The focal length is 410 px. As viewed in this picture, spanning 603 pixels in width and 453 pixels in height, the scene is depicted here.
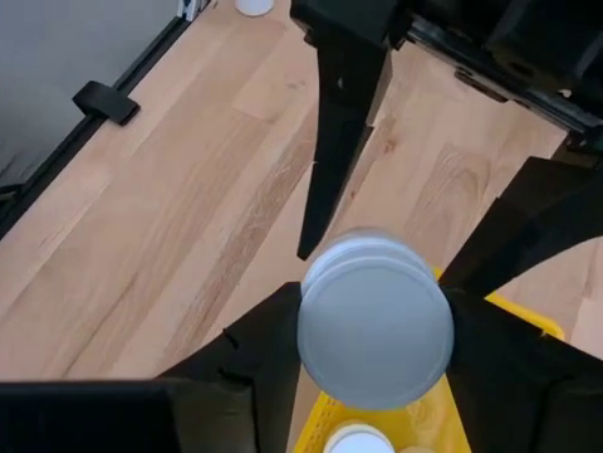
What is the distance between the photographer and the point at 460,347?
8.5cm

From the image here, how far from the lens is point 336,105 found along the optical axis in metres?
0.12

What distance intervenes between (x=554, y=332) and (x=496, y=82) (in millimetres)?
178

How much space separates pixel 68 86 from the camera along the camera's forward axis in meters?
1.44

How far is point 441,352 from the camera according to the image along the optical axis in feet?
0.29

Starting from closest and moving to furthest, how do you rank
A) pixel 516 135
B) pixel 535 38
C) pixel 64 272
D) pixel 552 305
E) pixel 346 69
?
1. pixel 535 38
2. pixel 346 69
3. pixel 552 305
4. pixel 64 272
5. pixel 516 135

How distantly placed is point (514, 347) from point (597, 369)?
0.01 meters

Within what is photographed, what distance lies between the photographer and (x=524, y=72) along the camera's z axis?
0.332ft

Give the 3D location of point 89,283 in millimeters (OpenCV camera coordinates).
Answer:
(-158, 43, 313)

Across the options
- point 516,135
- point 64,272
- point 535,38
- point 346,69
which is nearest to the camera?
point 535,38

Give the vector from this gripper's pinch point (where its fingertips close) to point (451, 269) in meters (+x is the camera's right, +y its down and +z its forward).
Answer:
(0.035, -0.004, 0.032)

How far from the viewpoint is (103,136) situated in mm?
365

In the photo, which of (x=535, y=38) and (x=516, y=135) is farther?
(x=516, y=135)

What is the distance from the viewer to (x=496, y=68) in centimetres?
11.4

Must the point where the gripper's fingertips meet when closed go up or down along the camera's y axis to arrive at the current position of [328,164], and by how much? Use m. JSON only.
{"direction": "up", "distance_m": 0.038}

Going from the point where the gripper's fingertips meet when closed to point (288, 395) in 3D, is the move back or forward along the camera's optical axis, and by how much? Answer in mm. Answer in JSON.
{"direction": "back", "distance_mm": 23}

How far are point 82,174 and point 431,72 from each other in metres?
0.32

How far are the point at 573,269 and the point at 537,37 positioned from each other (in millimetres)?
268

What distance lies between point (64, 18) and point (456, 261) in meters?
1.89

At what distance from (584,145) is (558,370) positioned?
3.23 inches

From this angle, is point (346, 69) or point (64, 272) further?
point (64, 272)

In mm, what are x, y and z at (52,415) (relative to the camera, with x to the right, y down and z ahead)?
(-22, 17, 37)

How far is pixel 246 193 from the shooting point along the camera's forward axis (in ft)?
1.10

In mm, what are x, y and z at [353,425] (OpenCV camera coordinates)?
(28, 105, 213)

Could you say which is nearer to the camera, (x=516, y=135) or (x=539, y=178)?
(x=539, y=178)

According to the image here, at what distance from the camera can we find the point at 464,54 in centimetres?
11.5

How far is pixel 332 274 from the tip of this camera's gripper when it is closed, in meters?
0.02
